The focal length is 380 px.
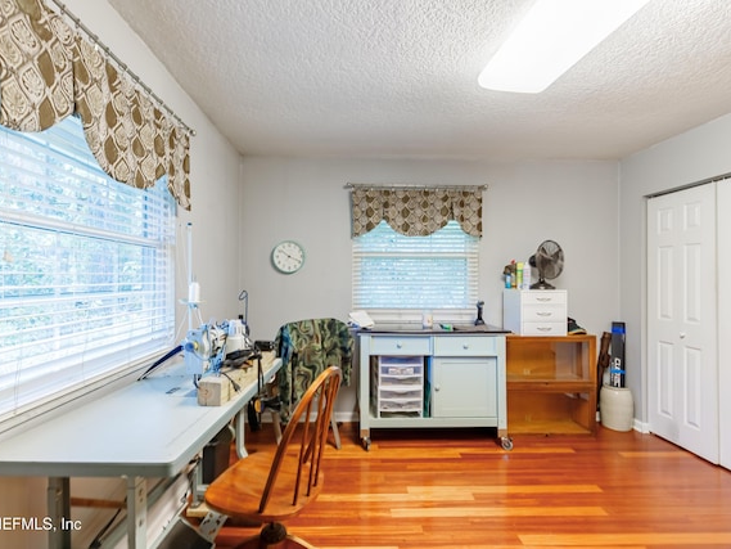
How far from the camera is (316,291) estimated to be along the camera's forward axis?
342 centimetres

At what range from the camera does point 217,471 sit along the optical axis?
2081 millimetres

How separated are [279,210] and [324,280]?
29.8 inches

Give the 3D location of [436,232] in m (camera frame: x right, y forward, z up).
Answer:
(0.63, 3.45, 0.38)

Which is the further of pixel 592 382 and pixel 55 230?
pixel 592 382

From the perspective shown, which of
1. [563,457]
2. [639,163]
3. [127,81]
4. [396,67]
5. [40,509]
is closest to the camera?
[40,509]

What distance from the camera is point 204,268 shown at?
98.2 inches

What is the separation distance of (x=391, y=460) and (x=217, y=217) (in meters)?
2.14

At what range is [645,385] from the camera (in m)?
3.28

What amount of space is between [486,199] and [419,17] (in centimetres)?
219

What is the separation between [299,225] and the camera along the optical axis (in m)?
3.42

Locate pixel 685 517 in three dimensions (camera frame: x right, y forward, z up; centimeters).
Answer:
(173, 213, -131)

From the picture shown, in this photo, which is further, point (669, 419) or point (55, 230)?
point (669, 419)

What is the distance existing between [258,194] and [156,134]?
1664mm

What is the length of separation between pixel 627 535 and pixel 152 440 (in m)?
2.28

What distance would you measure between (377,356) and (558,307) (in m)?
1.56

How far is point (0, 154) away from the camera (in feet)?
3.47

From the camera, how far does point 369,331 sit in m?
2.97

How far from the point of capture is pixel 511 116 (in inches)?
101

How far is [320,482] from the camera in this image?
1.55 m

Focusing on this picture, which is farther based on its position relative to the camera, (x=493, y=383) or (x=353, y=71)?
(x=493, y=383)

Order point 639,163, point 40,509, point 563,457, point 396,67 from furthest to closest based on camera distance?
point 639,163 → point 563,457 → point 396,67 → point 40,509

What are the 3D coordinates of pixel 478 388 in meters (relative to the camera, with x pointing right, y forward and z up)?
(0.87, 2.99, -0.89)
